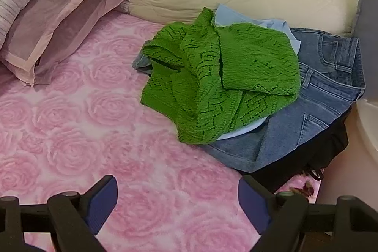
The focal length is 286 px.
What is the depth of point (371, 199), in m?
0.641
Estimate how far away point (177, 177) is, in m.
0.553
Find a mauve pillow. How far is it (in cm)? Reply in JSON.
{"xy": [62, 13], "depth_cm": 68.4}
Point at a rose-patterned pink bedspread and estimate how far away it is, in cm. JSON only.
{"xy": [39, 135], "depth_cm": 60.2}
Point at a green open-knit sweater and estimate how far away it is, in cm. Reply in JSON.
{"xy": [221, 78], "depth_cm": 55.4}
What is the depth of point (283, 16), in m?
0.692
